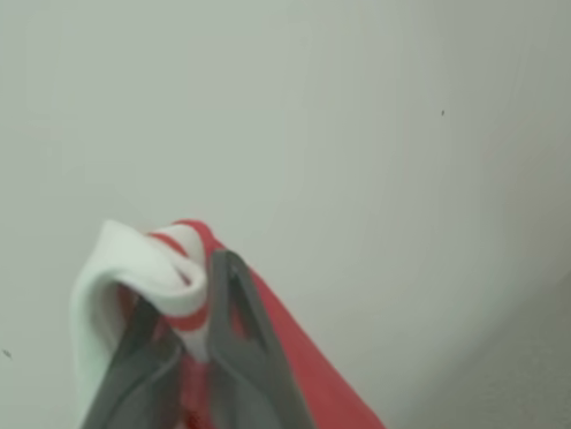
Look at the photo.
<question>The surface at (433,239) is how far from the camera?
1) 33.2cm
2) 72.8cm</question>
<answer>2)</answer>
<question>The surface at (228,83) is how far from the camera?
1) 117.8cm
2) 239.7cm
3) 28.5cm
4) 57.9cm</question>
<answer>4)</answer>
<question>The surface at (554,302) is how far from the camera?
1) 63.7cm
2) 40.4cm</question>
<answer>1)</answer>
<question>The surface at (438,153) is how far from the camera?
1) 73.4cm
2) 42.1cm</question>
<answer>1)</answer>
